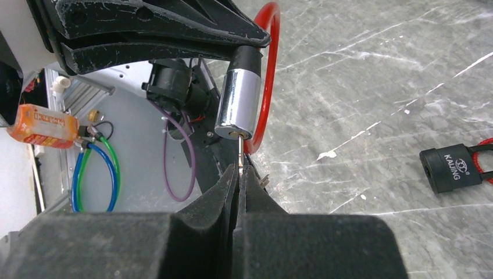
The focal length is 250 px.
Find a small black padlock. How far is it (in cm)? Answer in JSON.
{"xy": [450, 171], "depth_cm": 31.1}
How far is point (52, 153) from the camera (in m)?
2.36
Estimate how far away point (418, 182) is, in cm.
34.6
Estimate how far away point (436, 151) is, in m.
0.32
